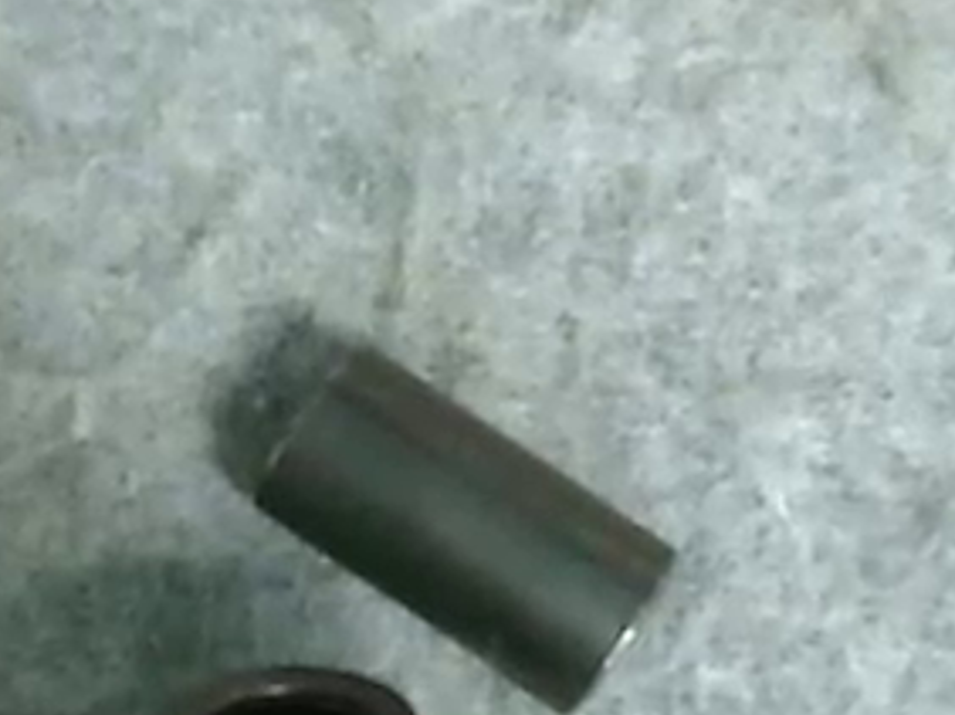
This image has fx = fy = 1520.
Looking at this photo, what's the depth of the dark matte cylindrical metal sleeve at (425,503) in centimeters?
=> Depth: 13 centimetres.
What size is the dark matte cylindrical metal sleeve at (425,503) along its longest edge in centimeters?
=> It measures roughly 3 centimetres.
